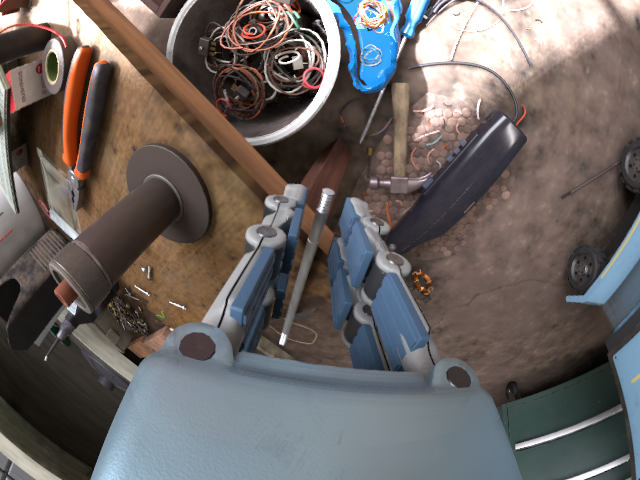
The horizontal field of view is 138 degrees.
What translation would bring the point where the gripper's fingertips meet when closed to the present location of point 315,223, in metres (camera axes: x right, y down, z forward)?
(-0.002, -0.012, 0.026)

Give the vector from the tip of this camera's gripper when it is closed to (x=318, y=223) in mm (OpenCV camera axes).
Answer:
(0, -12, 25)

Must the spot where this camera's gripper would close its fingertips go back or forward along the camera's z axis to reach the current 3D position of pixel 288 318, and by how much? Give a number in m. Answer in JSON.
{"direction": "forward", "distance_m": 0.102}

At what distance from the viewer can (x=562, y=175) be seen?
37.4 centimetres

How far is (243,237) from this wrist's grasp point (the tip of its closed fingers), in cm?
8.5

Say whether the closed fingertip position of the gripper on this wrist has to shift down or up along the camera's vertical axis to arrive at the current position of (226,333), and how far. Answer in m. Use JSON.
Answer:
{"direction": "down", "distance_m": 0.022}

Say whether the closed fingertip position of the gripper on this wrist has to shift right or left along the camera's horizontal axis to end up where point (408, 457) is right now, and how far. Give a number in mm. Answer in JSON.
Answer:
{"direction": "right", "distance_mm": 17}

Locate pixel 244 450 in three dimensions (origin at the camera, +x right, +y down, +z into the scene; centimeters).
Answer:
(-1.2, 3.3, 3.1)

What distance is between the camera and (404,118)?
1.286 ft

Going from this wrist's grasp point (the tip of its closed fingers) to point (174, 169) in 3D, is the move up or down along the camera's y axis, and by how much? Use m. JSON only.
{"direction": "up", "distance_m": 0.054}

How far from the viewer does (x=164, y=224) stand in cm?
17.8

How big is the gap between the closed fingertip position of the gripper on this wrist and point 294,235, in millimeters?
50

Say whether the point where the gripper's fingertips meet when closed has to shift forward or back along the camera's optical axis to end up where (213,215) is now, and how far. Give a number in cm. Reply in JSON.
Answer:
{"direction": "forward", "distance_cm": 5.2}

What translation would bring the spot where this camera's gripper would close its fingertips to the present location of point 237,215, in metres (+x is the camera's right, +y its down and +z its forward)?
(-0.062, -0.020, 0.046)

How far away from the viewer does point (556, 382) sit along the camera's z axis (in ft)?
2.80

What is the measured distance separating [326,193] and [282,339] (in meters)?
0.19

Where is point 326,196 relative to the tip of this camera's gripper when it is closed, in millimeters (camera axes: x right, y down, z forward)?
(5, -28, 12)

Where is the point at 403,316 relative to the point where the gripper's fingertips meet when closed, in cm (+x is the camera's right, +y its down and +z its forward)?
(2.7, 2.2, -7.2)
